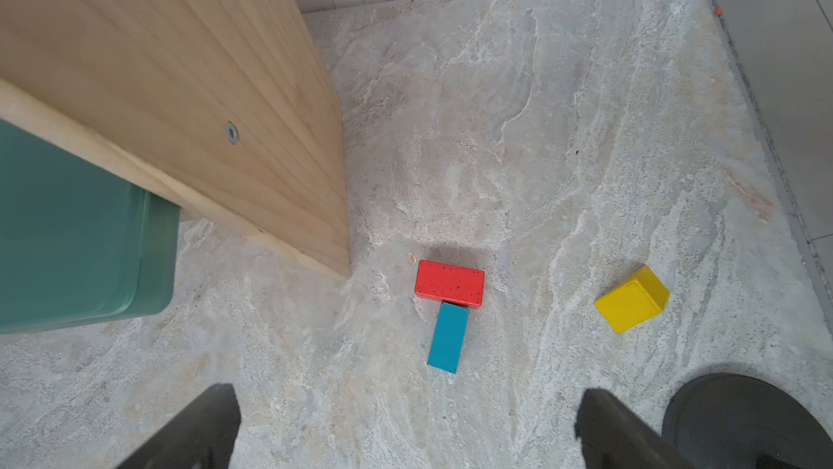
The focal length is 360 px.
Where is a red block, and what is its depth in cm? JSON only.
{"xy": [447, 283], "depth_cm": 31.4}
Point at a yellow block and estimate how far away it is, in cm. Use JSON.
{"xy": [637, 301], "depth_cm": 29.6}
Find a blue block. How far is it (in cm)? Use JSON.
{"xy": [447, 339], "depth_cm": 30.3}
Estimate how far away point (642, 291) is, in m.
0.293
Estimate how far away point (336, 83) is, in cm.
42.9
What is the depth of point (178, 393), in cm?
34.1
